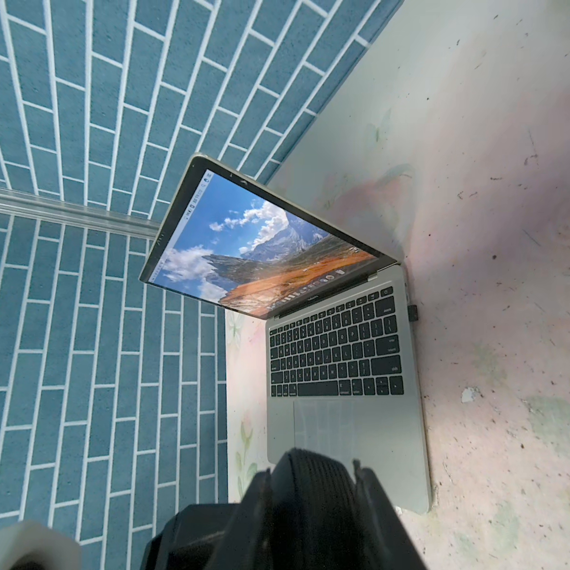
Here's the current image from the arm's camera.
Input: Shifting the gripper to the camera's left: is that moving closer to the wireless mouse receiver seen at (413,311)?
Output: No
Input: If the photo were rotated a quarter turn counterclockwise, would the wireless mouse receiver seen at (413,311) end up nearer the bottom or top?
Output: Top
